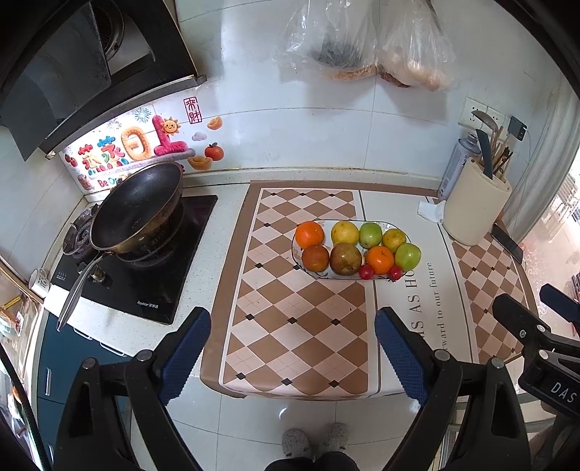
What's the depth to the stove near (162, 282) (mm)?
Around 463 mm.
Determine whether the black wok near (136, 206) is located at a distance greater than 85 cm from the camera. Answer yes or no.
No.
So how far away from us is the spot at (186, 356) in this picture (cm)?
It's 8 cm away.
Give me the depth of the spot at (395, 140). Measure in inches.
Approximately 20 in.
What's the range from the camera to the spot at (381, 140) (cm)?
I'd estimate 52 cm.
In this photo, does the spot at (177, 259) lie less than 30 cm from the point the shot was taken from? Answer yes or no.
No.
